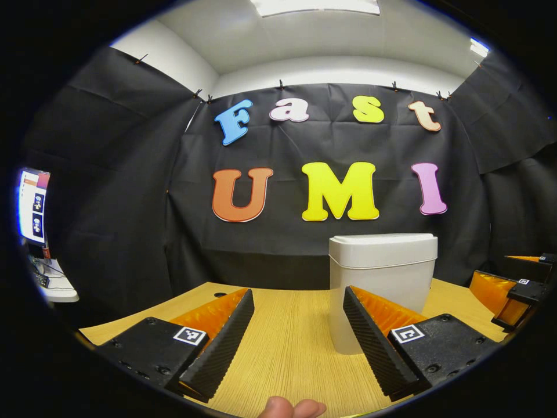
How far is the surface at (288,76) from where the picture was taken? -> 1.041 metres
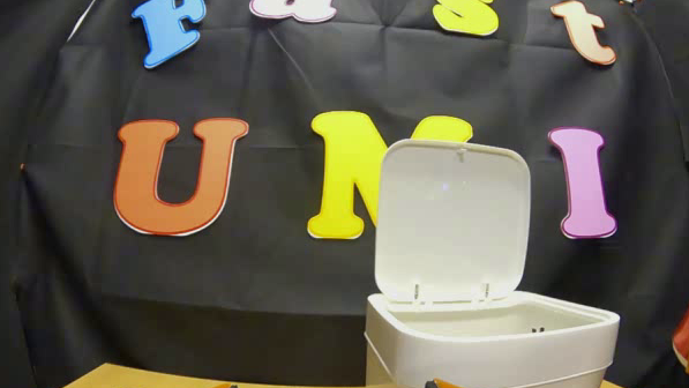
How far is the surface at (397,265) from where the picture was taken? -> 0.393 metres
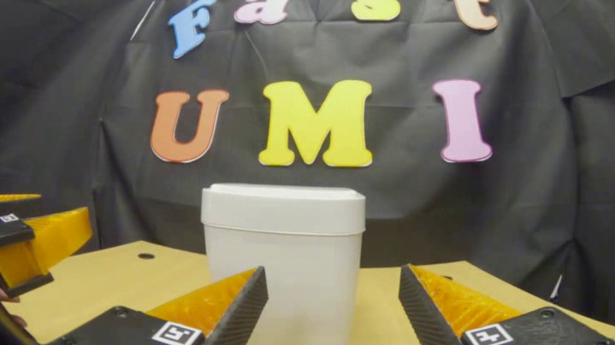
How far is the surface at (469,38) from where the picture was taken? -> 0.704 metres
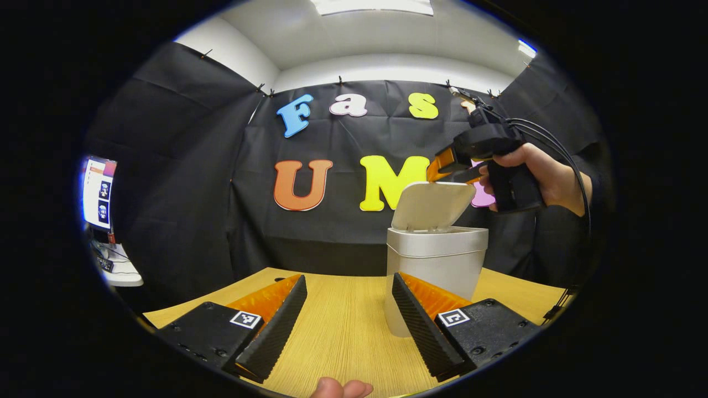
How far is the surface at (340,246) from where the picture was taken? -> 0.780 metres
